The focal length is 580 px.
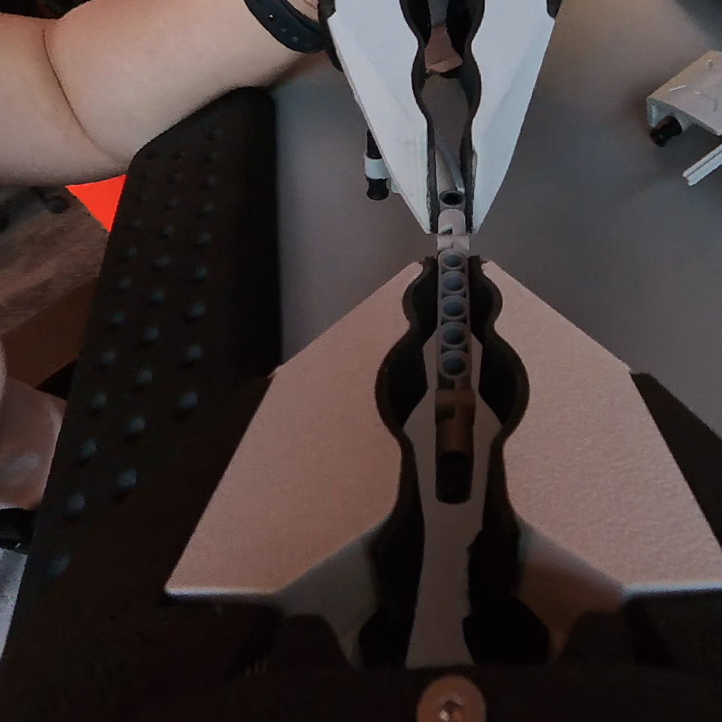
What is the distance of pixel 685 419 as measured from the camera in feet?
0.262

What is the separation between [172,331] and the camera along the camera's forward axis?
0.812 ft

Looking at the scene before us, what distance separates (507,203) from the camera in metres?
0.208

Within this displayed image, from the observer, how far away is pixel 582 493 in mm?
73

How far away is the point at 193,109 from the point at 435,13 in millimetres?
187

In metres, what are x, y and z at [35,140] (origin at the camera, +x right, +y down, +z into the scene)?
(-0.181, -0.128, 0.359)

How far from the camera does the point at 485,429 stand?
0.562 feet

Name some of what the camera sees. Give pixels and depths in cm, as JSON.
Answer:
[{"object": "protruding axle", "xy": [713, 163], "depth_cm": 14.1}, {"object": "light grey holed beam", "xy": [454, 317], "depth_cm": 12.6}]

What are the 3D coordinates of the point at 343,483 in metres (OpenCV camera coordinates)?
(-0.001, 0.016, 0.080)

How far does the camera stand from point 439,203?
15.2cm

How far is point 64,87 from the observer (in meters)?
0.353

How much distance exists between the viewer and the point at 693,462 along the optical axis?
2.90 inches
